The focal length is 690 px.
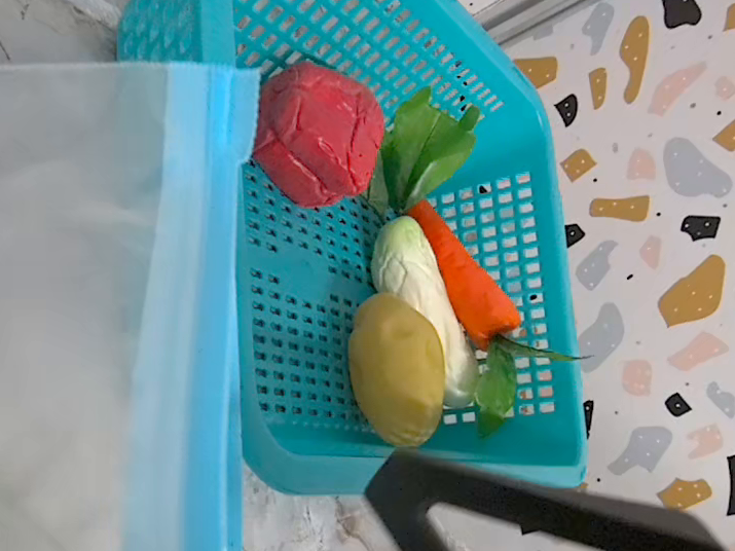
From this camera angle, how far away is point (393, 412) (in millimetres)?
425

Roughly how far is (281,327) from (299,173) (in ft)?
0.27

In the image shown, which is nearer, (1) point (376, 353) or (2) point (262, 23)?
(2) point (262, 23)

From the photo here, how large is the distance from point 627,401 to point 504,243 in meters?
0.23

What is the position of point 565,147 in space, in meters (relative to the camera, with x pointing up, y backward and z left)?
(0.105, -0.734, -0.182)

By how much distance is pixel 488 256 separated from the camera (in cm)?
55.0

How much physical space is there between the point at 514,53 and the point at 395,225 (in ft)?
1.11

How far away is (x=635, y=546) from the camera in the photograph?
0.16 meters

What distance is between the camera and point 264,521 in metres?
0.36

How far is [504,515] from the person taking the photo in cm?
16.4

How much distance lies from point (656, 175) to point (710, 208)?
0.05 meters

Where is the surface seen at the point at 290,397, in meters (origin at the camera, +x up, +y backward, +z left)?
(-0.068, -0.400, 0.046)

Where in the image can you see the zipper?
(197,413)

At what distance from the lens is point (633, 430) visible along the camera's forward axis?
676 mm

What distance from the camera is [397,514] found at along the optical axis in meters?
0.17

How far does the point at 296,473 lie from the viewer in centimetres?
23.2

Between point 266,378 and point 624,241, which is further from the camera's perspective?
point 624,241

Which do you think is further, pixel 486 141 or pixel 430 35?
pixel 486 141
